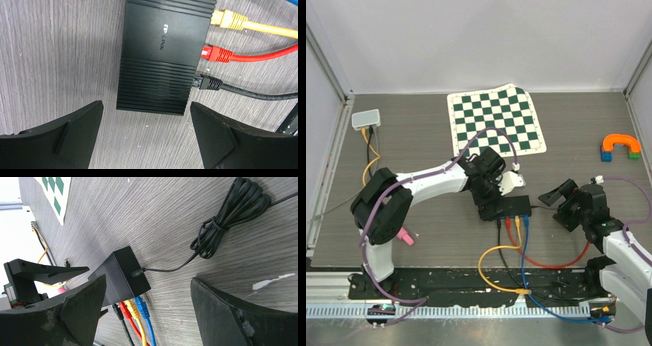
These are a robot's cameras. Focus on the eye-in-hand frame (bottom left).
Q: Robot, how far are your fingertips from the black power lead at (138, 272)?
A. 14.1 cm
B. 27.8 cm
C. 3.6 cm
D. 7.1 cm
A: C
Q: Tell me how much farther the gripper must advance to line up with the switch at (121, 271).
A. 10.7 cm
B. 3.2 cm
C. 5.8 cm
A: B
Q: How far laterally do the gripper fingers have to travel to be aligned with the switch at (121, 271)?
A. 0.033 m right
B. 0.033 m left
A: B
